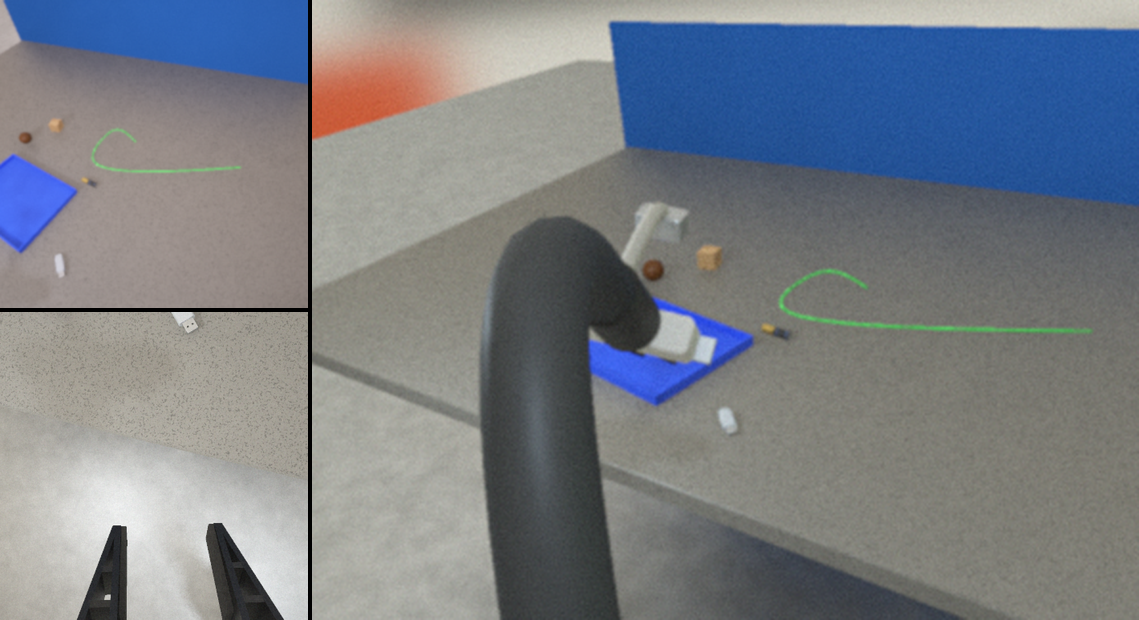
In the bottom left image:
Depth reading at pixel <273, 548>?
0.910 meters
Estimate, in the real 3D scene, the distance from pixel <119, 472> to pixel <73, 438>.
0.171 meters
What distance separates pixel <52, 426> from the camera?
1.004 meters
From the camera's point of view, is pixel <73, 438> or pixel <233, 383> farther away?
Pixel <73, 438>
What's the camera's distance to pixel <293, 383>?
0.329 meters
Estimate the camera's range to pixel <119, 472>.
0.972 meters
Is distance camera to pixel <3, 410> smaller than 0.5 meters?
Nope
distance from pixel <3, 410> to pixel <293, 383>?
0.919 meters
